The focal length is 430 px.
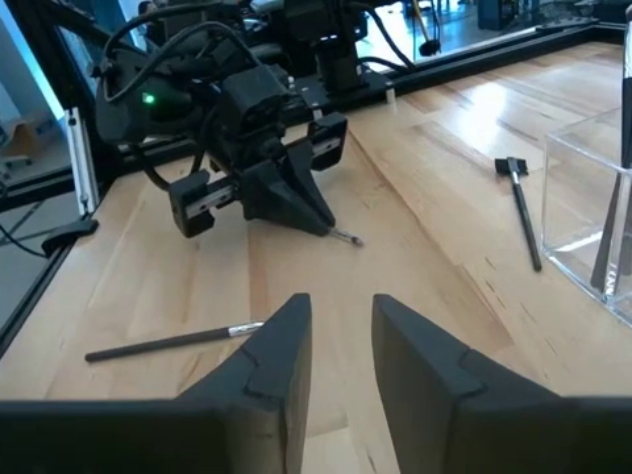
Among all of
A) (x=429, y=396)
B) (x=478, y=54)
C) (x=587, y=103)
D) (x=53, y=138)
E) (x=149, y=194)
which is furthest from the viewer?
(x=53, y=138)

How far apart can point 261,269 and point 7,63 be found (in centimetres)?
540.7

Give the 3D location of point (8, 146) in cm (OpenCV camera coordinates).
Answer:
(-293.1, -85.9, 395.0)

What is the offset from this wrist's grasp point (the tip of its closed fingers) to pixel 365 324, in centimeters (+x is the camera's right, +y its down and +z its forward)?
(2.2, 3.3, 14.8)

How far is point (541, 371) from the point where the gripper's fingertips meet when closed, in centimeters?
14.6

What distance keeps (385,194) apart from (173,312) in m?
0.207

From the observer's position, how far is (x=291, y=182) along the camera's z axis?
0.379m

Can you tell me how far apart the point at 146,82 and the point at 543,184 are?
1.051 feet

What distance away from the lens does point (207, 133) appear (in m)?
0.367

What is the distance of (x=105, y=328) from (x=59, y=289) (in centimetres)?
10.4

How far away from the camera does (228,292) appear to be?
316 mm

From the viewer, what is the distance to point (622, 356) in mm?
203

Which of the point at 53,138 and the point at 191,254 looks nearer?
the point at 191,254

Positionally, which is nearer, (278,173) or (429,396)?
(429,396)

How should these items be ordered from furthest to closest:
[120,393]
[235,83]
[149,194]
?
[149,194], [235,83], [120,393]

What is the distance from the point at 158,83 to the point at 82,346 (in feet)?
0.704

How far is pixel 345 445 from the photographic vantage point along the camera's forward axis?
19.6 cm

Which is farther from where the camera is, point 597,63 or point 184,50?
point 597,63

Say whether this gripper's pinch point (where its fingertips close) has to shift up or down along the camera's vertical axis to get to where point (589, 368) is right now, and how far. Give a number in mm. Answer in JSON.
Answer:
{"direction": "down", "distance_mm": 42}

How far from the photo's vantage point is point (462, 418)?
0.061 m

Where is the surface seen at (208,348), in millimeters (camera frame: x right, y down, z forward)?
(-69, 71, 270)

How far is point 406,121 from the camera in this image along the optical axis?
1.723ft

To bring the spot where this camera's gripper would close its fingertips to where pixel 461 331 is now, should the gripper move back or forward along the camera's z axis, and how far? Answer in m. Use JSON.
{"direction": "forward", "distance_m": 0.127}

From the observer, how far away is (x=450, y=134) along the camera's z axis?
1.522 feet

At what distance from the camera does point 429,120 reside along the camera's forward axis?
1.679 ft

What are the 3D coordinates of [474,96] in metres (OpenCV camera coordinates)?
(0.200, -0.177, 0.545)

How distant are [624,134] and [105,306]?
369 millimetres
